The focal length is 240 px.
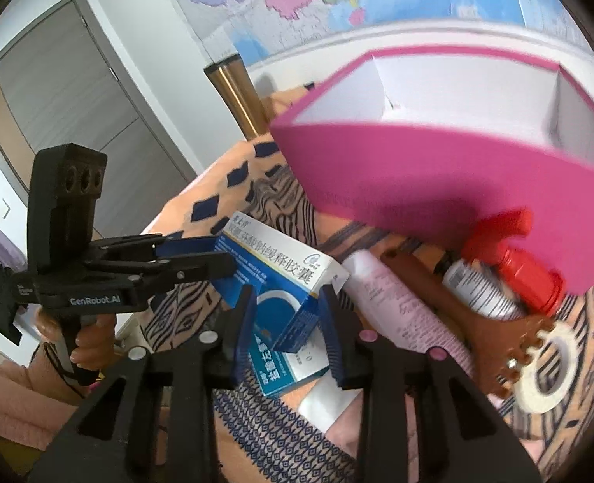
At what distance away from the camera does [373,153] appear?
14.0 cm

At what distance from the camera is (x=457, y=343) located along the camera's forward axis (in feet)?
0.34

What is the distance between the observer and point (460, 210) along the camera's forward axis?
0.12 meters

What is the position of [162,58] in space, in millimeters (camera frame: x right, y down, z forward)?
(-559, -765, 661)

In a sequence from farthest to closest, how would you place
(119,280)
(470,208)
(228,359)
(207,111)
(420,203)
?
(207,111) > (420,203) > (470,208) > (119,280) > (228,359)

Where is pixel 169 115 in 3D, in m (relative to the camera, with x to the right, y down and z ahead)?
(-0.727, -0.715, 1.088)

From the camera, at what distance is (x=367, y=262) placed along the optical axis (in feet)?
0.51

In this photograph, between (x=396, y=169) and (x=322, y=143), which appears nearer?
(x=396, y=169)

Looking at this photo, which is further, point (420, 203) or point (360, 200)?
point (360, 200)

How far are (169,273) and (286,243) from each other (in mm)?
72

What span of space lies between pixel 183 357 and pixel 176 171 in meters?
1.47

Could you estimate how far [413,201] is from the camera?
0.490 feet

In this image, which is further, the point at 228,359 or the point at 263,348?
the point at 263,348

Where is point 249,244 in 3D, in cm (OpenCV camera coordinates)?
(-3.2, 0.2, 16.0)

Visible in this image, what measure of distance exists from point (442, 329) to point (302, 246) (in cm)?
9.7

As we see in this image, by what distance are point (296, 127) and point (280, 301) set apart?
0.12 m

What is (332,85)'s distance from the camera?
225 mm

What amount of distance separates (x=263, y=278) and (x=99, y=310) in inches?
3.85

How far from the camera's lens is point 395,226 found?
18.7cm

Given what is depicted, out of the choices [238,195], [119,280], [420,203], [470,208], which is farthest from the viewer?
[238,195]

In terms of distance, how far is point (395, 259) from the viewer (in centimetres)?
16.4

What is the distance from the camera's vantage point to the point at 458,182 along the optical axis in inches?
4.39

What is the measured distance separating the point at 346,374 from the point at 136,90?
1522mm
